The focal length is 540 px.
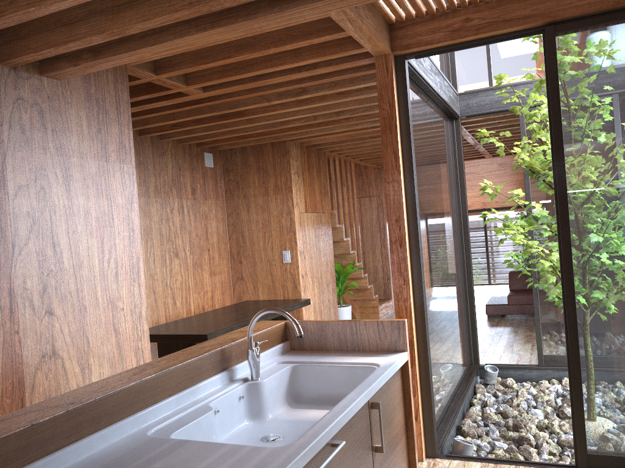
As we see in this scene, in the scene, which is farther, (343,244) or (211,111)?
(343,244)

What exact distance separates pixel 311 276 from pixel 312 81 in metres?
2.78

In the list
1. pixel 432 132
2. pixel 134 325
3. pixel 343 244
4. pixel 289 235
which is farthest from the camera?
pixel 343 244

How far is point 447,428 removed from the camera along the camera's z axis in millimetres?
3468

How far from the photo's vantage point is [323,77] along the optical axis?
3.43m

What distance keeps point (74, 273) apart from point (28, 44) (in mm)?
969

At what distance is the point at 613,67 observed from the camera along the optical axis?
2631 millimetres

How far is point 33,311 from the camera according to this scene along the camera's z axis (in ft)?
7.31

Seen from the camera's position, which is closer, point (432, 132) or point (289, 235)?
point (432, 132)

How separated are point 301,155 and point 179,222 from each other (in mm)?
1505

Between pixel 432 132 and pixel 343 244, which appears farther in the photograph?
pixel 343 244

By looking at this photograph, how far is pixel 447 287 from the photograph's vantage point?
415 cm

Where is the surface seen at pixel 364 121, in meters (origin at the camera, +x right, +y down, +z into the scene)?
(0.38, -1.04, 4.85)

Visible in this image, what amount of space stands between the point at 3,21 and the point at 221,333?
2.41 m

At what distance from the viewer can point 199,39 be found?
208 centimetres

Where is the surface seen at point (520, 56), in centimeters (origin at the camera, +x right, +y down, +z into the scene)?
(174, -158, 472)

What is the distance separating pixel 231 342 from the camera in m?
2.06

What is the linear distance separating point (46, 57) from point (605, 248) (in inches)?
104

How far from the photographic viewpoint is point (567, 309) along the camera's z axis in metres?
2.73

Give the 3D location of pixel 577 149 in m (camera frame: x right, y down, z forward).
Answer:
(1.28, -0.44, 2.70)

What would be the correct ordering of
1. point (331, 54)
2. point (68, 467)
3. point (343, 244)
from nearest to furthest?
point (68, 467) → point (331, 54) → point (343, 244)

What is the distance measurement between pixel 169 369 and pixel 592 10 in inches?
99.4

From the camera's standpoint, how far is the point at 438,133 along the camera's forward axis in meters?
4.26
